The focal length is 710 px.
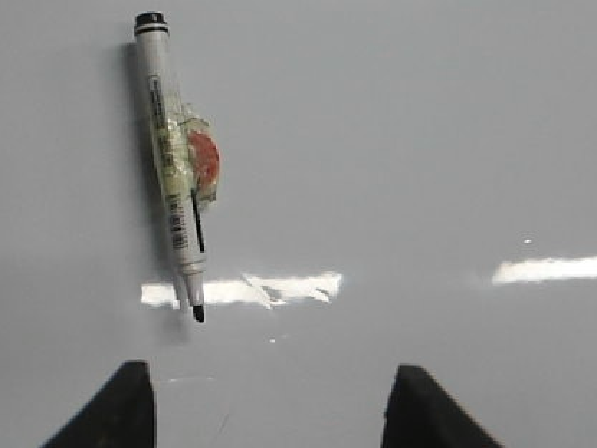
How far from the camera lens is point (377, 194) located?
0.364 metres

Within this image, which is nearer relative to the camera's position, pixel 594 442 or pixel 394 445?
pixel 394 445

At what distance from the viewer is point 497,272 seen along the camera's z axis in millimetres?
384

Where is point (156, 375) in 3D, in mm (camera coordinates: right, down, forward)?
(-66, 71, 330)

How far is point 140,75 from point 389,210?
0.462 ft

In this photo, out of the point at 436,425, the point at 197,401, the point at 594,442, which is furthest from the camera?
the point at 594,442

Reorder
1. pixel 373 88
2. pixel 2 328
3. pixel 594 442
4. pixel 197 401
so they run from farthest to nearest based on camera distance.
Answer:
pixel 594 442
pixel 373 88
pixel 197 401
pixel 2 328

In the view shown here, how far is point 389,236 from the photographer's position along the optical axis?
0.365 meters

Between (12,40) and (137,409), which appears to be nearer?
(137,409)

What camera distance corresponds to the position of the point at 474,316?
379 millimetres

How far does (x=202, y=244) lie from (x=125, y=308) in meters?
0.049

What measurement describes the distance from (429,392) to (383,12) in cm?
29.6

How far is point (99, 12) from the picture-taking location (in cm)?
32.6

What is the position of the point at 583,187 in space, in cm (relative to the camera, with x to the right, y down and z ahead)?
(15.7, -2.0, 40.0)

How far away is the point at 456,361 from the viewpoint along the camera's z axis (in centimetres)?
37.6

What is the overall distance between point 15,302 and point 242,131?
131mm

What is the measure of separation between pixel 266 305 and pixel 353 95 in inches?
4.53

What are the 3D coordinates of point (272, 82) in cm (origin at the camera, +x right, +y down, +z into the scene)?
(-1.3, -7.0, 35.0)

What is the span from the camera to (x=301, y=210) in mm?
353

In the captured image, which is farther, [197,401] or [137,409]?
[197,401]

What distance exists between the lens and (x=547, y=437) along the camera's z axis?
394mm

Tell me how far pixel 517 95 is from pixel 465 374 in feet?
0.499

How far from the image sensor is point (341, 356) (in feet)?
1.172
